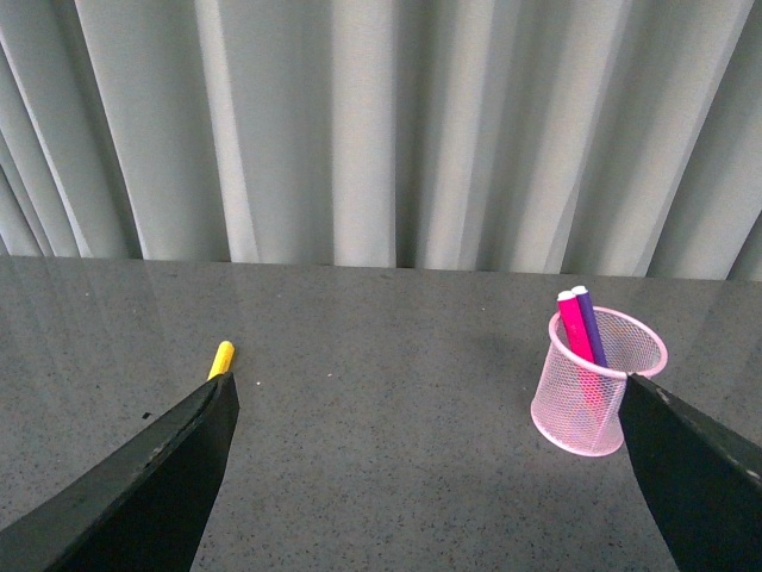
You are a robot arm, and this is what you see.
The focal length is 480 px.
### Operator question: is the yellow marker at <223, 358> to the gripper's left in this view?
yes

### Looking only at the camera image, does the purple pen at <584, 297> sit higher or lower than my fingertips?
higher

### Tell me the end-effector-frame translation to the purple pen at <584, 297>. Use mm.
156 millimetres right, then 126 millimetres down, then 253 millimetres forward

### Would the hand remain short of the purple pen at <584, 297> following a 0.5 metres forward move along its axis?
no

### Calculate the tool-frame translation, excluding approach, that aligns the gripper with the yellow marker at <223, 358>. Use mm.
164 millimetres left, then 222 millimetres down

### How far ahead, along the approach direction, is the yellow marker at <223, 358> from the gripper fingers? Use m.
0.298 metres

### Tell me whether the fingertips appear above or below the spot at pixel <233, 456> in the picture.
above

